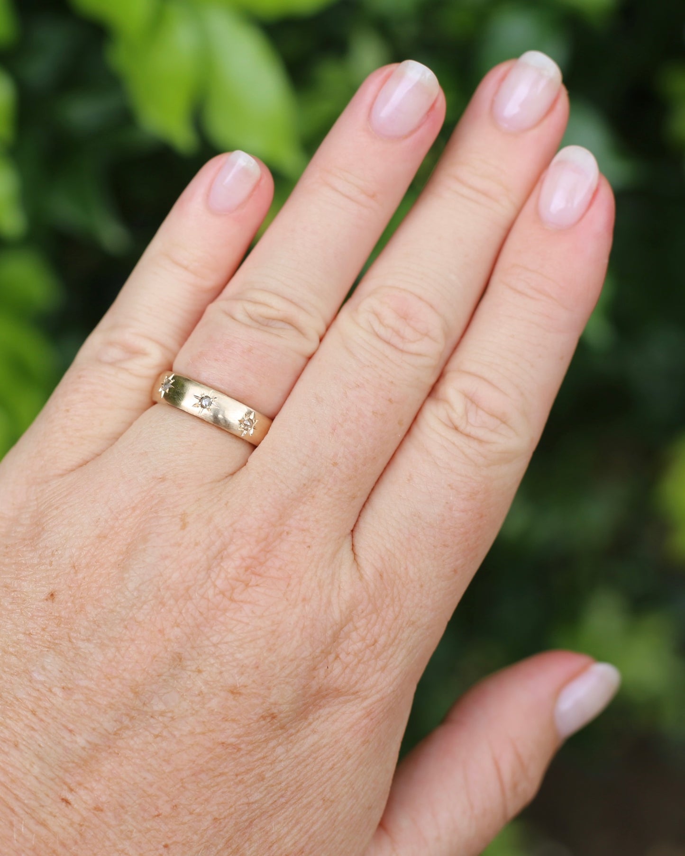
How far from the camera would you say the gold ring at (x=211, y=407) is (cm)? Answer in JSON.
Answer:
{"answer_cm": 19}
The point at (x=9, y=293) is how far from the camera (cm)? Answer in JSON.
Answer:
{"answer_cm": 22}
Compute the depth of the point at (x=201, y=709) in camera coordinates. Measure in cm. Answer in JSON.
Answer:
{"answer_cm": 18}
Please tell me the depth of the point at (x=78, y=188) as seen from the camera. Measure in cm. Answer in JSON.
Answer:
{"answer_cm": 22}
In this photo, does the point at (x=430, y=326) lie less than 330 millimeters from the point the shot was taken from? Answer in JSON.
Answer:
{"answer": true}
